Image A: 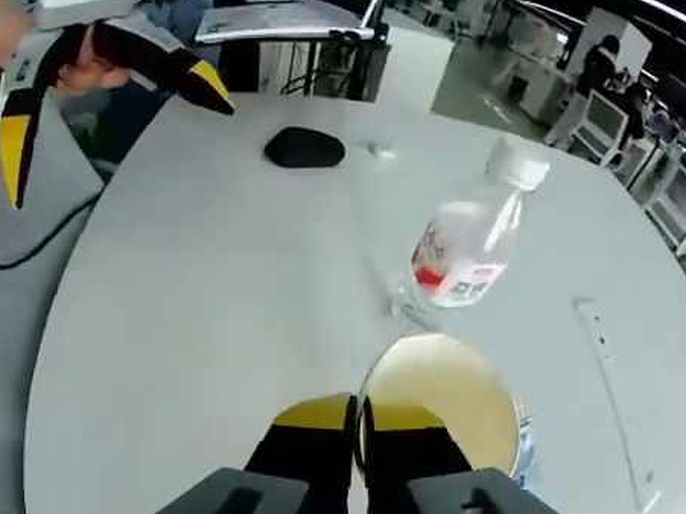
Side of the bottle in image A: right.
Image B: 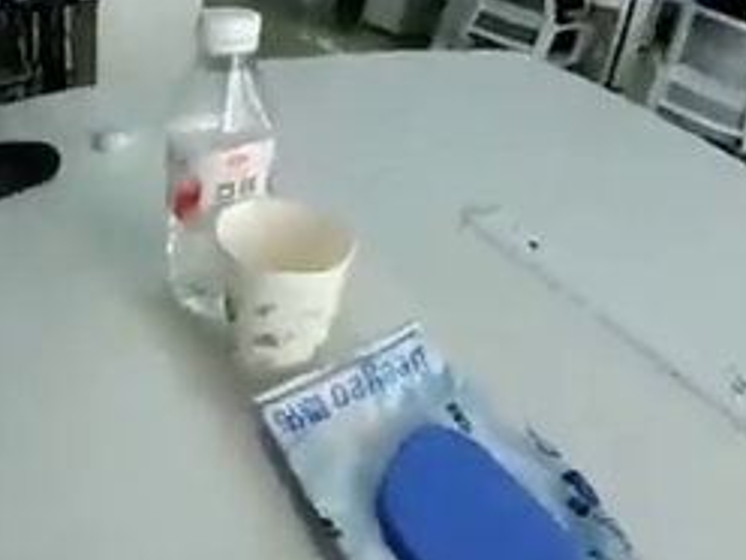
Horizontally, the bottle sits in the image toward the left.
